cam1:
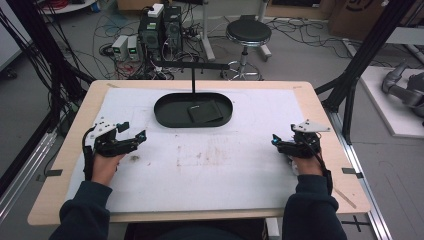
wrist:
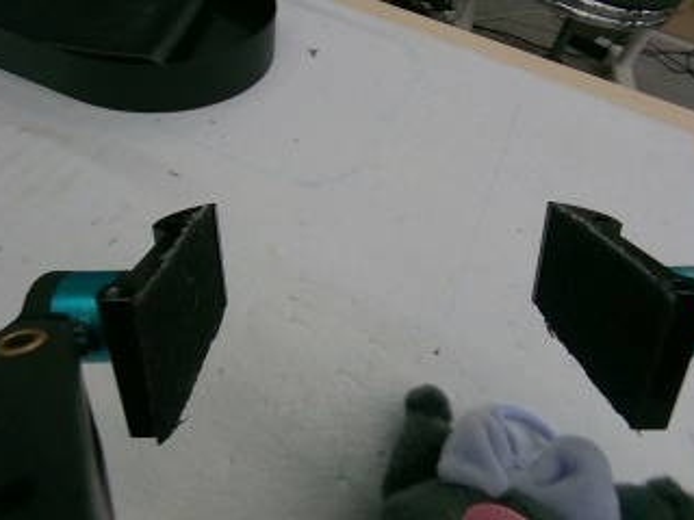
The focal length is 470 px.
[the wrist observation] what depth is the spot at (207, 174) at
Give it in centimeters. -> 24.0 centimeters, roughly.
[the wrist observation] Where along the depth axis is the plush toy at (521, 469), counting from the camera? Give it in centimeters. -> About 13.0 centimeters from the camera.
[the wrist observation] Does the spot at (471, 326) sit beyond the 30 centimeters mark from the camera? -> no
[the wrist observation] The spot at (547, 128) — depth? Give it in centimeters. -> I'd say 30.9 centimeters.
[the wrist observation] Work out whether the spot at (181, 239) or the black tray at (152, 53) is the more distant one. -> The more distant is the black tray at (152, 53).
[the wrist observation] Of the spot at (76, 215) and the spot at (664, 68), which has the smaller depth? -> I'd say the spot at (76, 215).
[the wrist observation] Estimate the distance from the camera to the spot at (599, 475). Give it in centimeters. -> Looks like 12.2 centimeters.
